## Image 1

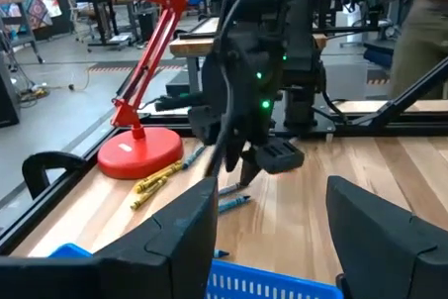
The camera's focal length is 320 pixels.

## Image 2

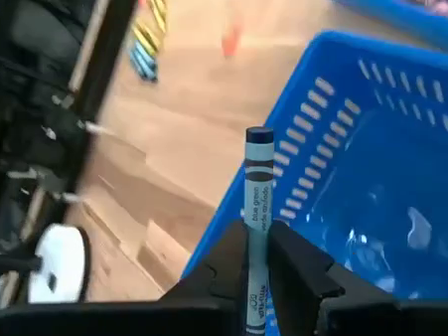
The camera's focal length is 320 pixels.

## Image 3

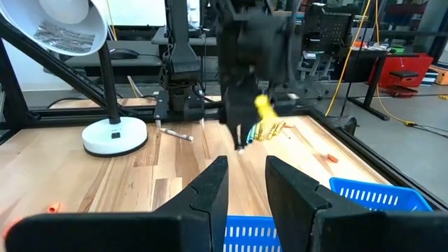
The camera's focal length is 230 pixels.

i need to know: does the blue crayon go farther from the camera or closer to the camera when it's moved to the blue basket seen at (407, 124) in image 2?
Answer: farther
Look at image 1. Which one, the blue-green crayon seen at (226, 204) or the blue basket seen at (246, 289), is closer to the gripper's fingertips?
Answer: blue basket
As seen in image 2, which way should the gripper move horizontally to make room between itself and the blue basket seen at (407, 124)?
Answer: left
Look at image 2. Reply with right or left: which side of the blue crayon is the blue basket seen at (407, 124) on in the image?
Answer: right
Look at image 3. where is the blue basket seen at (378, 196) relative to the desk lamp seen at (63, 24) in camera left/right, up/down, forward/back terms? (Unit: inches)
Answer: right 18.0, down 10.0, back 1.9
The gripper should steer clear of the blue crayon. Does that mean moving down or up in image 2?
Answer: down
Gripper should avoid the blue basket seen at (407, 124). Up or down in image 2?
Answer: down
